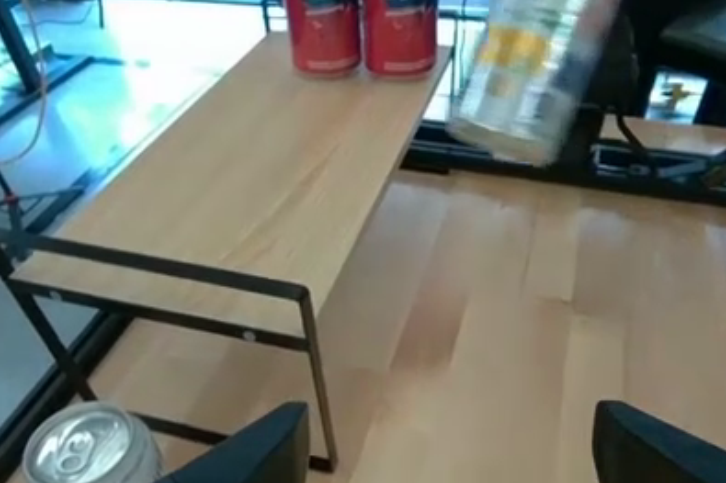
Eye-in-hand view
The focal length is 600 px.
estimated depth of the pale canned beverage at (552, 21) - 26.7 centimetres
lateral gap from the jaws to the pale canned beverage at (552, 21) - 6.2 centimetres right
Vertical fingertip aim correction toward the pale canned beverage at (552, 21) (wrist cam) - up
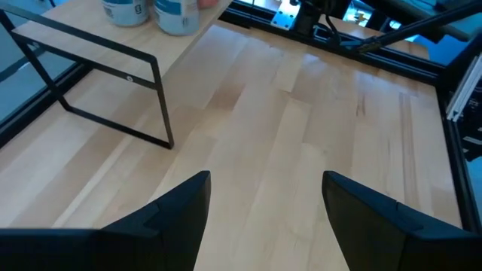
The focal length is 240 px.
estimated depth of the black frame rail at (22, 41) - 30.0 centimetres
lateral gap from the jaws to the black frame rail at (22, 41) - 28.5 centimetres left
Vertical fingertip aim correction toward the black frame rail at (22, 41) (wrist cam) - up
